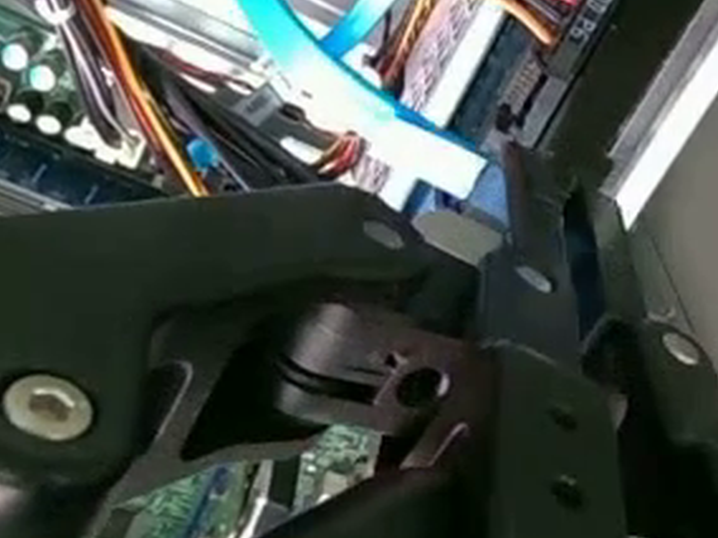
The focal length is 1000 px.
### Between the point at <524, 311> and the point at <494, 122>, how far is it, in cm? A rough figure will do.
8 centimeters.

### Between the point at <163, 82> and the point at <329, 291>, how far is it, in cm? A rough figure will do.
18 centimeters.

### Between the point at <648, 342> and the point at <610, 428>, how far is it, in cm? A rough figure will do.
3 centimeters.

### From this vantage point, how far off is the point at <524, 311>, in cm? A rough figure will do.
11 centimeters.

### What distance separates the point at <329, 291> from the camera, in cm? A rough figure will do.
10 centimeters.

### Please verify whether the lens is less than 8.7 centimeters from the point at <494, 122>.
No.

